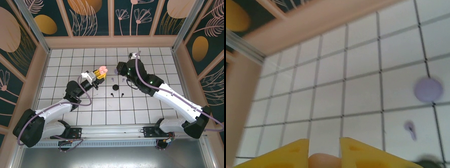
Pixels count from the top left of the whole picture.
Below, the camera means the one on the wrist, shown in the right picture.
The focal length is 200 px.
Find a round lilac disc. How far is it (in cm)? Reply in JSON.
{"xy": [428, 89], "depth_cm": 37.1}
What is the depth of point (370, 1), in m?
0.59
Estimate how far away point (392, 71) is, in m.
0.46
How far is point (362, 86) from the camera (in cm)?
48.6
